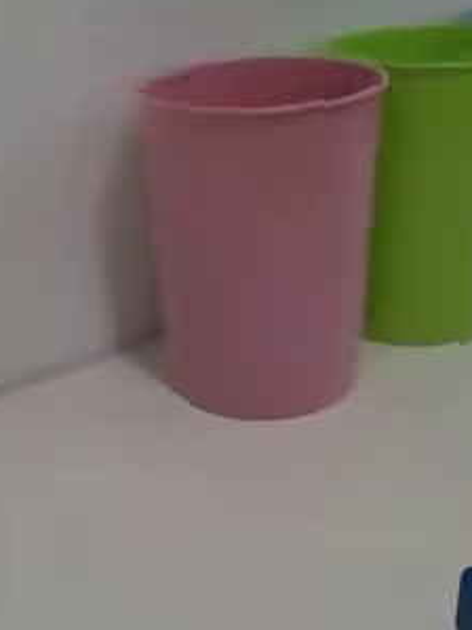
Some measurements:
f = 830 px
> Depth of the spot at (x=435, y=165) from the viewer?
24.4 inches
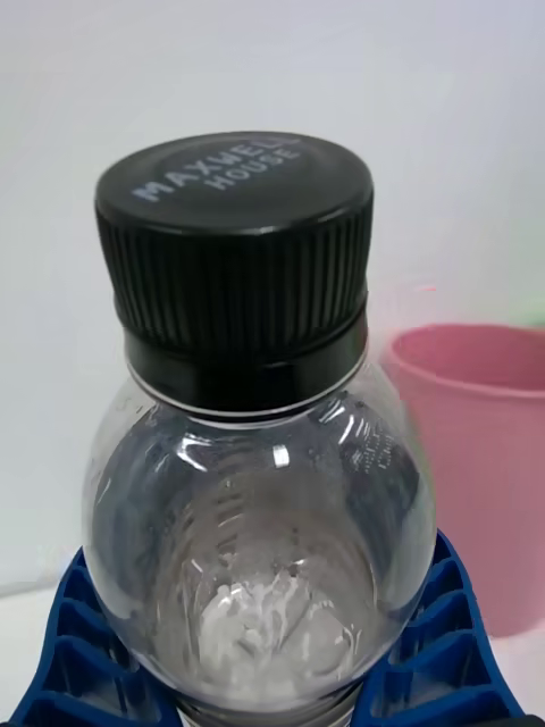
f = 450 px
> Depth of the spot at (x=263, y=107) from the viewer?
13.2 inches
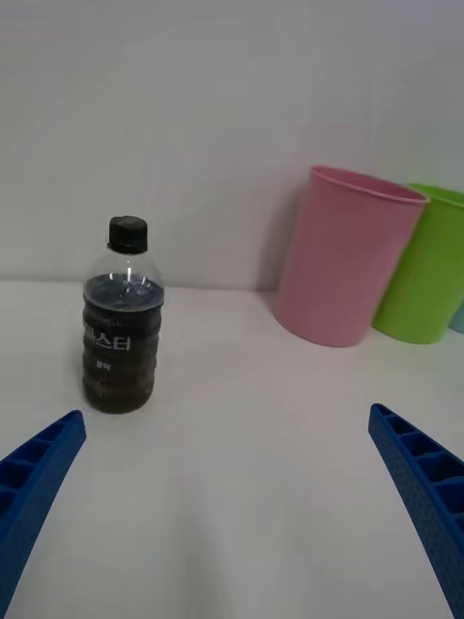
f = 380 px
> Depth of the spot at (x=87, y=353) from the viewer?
13.4 inches
